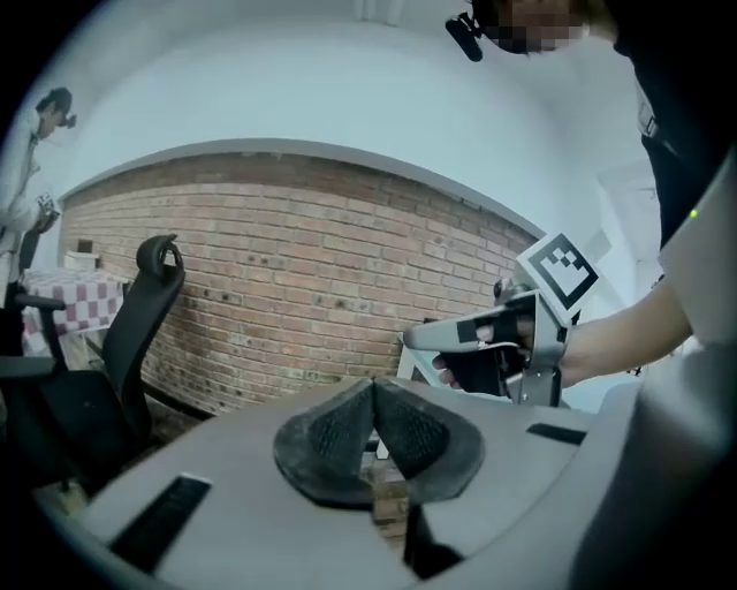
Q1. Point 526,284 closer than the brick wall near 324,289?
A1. yep

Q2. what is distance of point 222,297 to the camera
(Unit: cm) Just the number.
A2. 62.1

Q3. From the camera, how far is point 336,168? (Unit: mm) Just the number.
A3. 646

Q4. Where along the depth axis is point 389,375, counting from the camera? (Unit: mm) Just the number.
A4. 776

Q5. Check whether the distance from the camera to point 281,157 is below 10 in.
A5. nope

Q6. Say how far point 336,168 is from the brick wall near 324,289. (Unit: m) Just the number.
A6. 0.524

